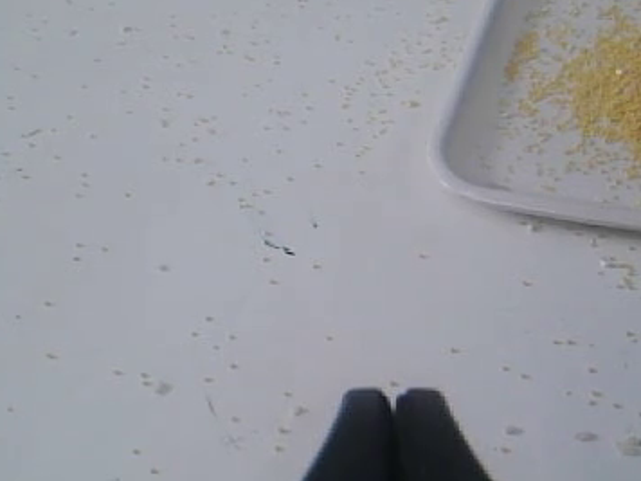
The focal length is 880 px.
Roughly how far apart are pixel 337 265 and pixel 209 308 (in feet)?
0.157

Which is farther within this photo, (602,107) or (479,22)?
(479,22)

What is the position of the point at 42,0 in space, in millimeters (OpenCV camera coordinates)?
(-148, -128, 485)

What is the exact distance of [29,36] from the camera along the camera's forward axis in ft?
1.505

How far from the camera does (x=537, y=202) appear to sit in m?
0.326

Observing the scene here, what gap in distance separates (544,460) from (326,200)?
135mm

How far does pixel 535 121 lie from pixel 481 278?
3.42 inches

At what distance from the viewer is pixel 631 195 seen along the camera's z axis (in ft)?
1.065

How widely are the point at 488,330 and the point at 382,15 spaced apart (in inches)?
7.97

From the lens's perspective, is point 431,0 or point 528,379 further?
point 431,0

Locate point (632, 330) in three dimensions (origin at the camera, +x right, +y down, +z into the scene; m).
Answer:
(0.102, 0.029, 0.285)

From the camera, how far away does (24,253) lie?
1.135ft

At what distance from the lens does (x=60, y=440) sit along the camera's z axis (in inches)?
11.23

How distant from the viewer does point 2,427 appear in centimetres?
29.1

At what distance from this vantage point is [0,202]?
0.369m

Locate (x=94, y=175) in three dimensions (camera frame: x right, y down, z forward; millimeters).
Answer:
(-93, -27, 374)

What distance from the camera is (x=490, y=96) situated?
37.6 cm

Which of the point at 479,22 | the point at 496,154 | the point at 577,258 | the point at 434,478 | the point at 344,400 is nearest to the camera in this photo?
the point at 434,478

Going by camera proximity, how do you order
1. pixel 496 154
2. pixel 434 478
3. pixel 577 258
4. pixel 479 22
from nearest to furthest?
pixel 434 478 → pixel 577 258 → pixel 496 154 → pixel 479 22

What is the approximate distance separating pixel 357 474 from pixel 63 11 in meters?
0.432

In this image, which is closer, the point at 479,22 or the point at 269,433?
the point at 269,433

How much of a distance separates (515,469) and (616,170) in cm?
13.4

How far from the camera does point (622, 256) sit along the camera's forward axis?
0.308m
